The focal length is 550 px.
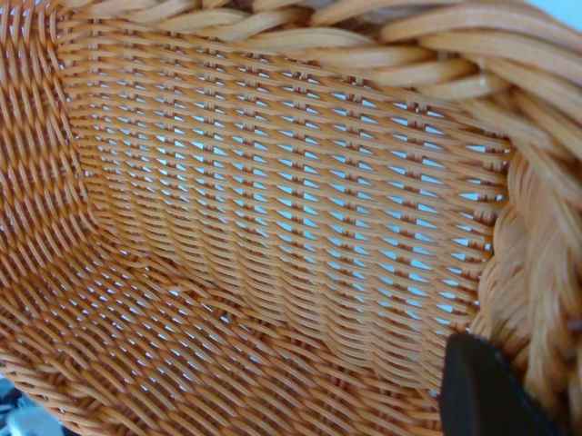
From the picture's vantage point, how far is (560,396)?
111mm

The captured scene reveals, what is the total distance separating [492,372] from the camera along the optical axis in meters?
0.105

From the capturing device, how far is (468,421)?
9.1 cm

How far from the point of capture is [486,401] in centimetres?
9.5
